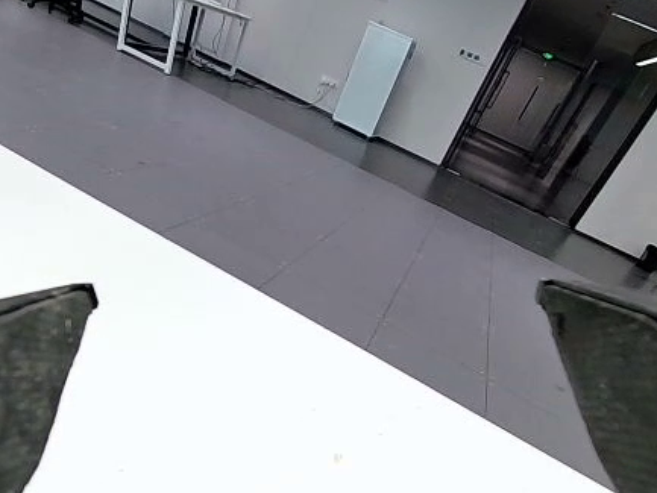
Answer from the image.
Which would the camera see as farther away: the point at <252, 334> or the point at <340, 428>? the point at <252, 334>
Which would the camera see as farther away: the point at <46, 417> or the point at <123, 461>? the point at <123, 461>
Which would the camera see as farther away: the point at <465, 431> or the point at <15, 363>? the point at <465, 431>
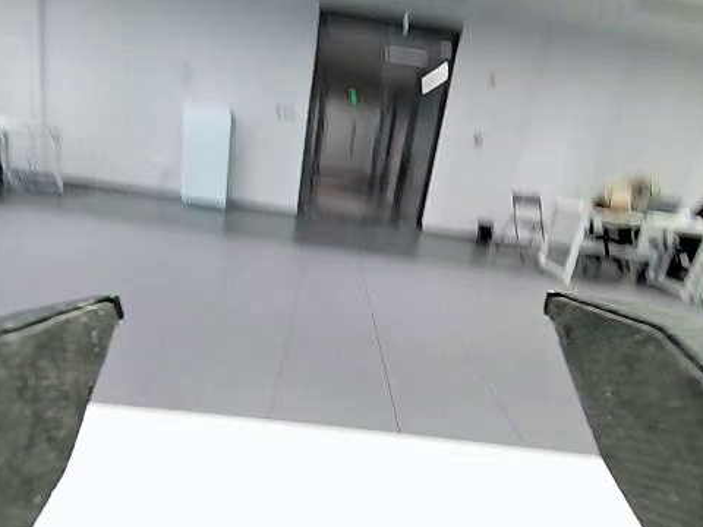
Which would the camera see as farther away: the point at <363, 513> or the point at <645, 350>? the point at <363, 513>
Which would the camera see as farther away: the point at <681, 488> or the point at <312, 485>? the point at <312, 485>
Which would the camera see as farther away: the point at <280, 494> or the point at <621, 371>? the point at <280, 494>
